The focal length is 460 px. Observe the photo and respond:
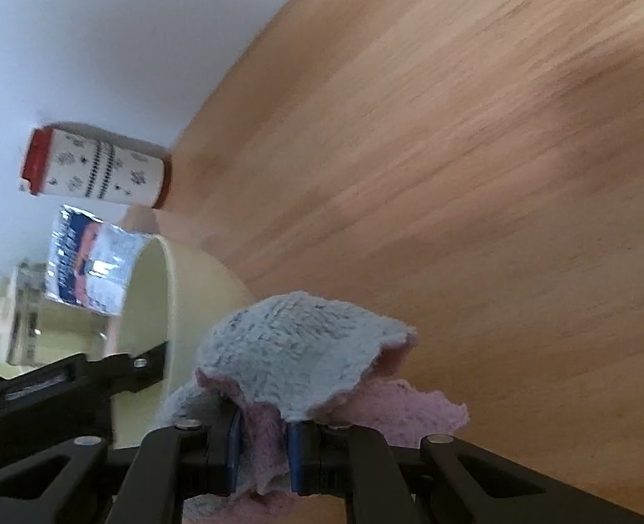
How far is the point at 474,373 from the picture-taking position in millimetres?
194

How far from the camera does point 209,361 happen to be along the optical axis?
0.354ft

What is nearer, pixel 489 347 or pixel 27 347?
pixel 489 347

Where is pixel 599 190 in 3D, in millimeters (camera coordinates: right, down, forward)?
(108, -30, 156)

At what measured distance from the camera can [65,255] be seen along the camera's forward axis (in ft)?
1.771

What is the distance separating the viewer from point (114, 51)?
0.395 metres

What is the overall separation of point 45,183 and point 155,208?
0.155 m

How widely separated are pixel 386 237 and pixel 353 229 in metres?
0.029

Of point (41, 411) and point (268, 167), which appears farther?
point (268, 167)

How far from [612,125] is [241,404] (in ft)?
0.550

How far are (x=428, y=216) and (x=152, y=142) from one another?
429 millimetres

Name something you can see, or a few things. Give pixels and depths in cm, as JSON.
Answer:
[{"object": "red lid", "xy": [39, 160], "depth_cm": 45.1}, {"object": "foil packet", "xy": [91, 264], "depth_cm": 54.0}, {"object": "bunched cloth", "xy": [301, 363], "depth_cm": 10.4}]

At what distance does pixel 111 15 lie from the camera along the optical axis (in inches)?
13.83

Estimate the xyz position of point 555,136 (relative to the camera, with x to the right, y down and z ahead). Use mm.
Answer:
(99, -54, 173)

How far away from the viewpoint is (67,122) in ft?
1.558

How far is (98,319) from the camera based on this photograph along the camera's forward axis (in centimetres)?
64.1

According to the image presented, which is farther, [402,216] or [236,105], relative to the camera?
[236,105]

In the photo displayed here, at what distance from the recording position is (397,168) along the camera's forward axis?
9.94 inches
